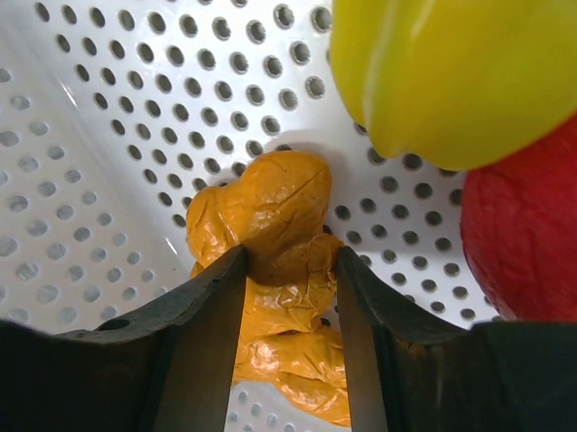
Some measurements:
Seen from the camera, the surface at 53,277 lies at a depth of 15.2 centimeters.
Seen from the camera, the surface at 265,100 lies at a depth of 13.5 centimeters.
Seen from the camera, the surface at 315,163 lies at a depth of 13.3 centimeters.
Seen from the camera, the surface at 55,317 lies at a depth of 15.2 centimeters.
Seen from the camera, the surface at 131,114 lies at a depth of 15.6 centimeters.
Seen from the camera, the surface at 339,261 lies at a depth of 13.2 centimeters.
